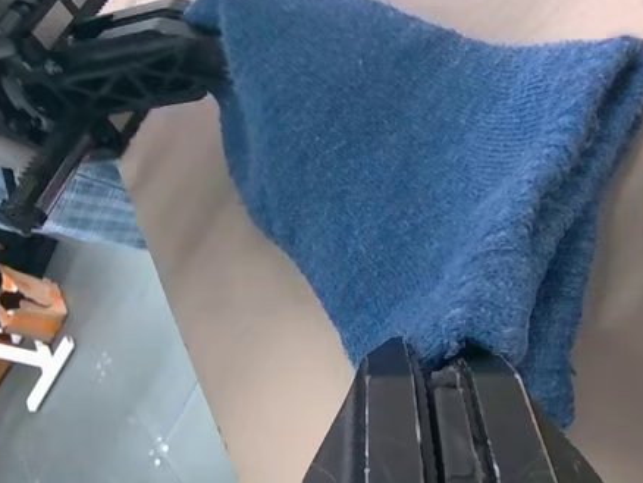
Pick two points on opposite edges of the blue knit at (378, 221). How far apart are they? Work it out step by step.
Actual size ≈ 9.0 cm
Edges: (346, 351), (427, 24)
Size in pixels = √((427 − 346)² + (351 − 24)²) = 337 px
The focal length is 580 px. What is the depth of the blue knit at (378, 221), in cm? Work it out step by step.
Distance from the camera = focal length × actual size / size in pixels = 580 × 9.0 / 337 = 15.5 cm
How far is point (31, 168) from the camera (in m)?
0.205
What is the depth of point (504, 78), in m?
0.137
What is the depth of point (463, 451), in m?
0.065
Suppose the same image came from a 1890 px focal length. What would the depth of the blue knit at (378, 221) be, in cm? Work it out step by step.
Distance from the camera = focal length × actual size / size in pixels = 1890 × 9.0 / 337 = 50.5 cm
